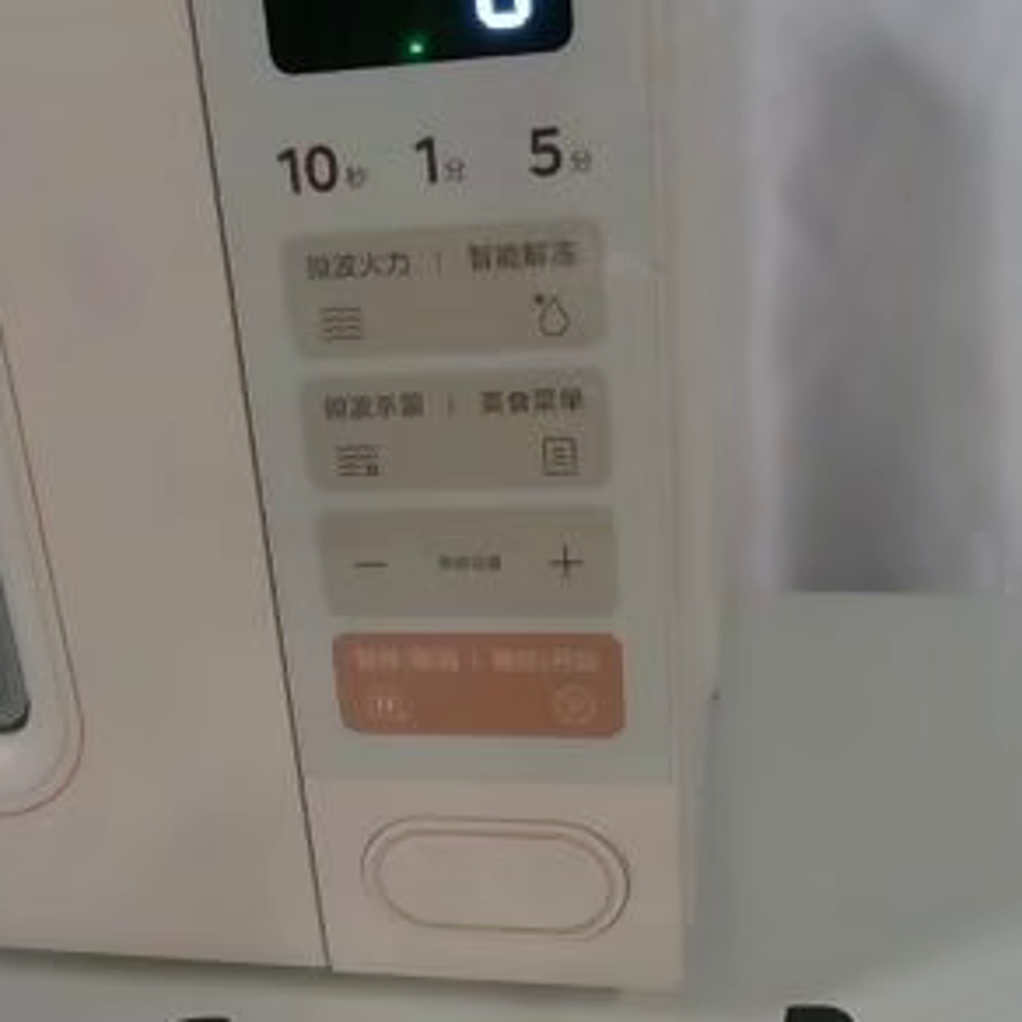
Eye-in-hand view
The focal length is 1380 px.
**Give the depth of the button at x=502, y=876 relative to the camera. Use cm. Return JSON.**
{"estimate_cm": 29.5}

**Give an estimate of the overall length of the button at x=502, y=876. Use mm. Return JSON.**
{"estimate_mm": 57}

